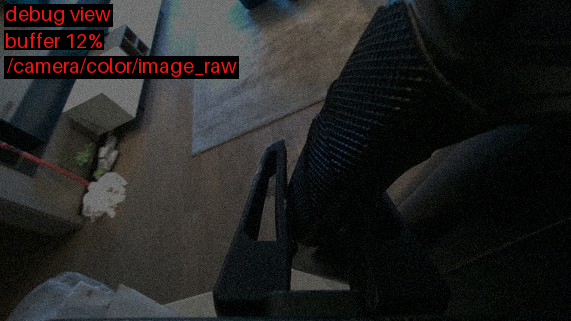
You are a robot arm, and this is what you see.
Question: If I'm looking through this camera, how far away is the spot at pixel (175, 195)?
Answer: Estimated at 1.91 m.

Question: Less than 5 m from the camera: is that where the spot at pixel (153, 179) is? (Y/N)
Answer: Y

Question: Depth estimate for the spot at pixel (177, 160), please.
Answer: The camera is 2.10 m from the spot at pixel (177, 160).

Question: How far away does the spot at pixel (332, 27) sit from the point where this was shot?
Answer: It's 2.17 m away.

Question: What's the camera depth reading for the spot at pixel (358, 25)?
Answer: Close to 2.05 m.

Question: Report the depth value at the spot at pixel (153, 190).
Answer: 2.03 m from the camera.

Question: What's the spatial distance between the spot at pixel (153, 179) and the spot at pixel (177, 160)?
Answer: Close to 0.22 m.

